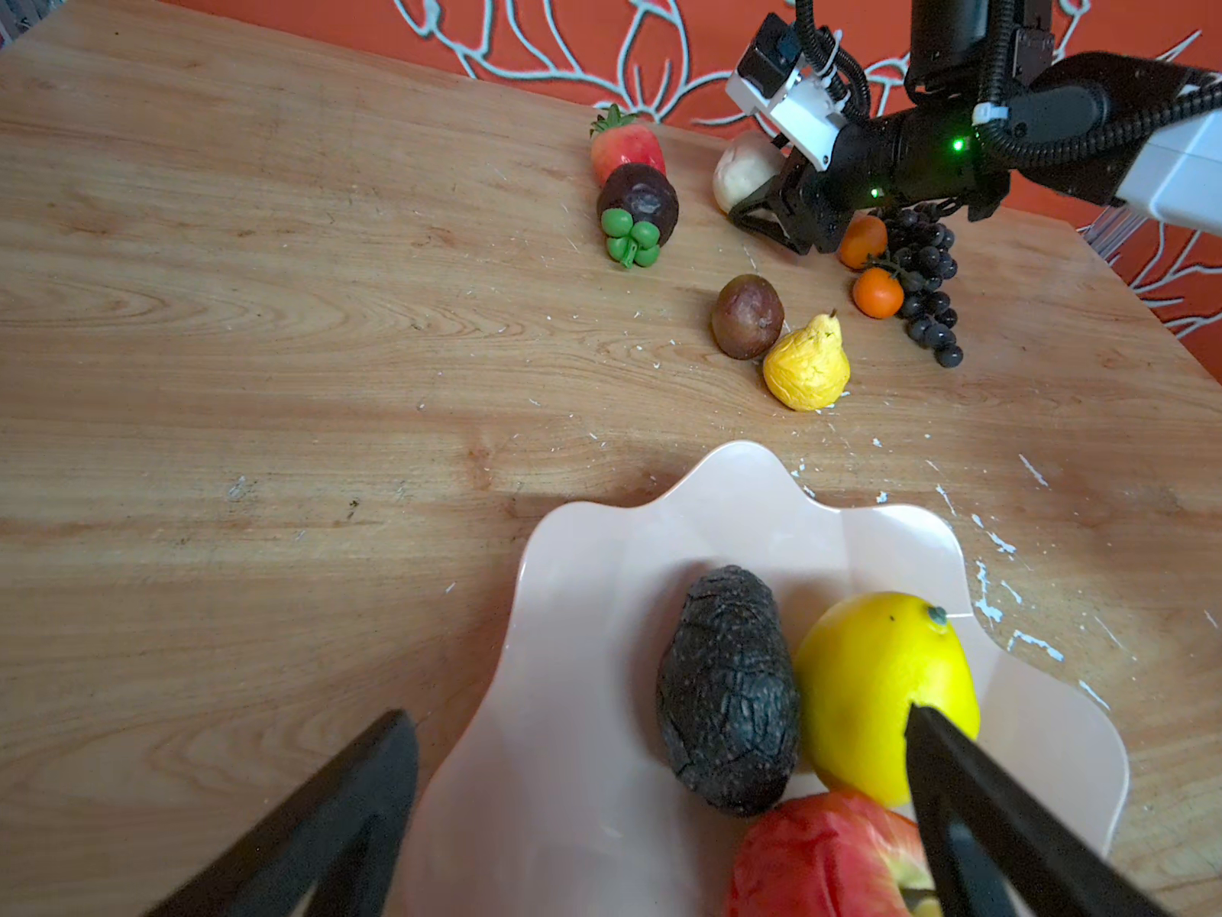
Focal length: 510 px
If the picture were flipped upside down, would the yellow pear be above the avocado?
no
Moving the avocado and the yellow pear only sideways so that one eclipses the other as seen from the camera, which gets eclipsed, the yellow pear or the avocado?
the yellow pear
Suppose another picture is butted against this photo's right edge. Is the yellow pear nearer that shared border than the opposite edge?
yes
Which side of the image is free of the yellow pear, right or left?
left
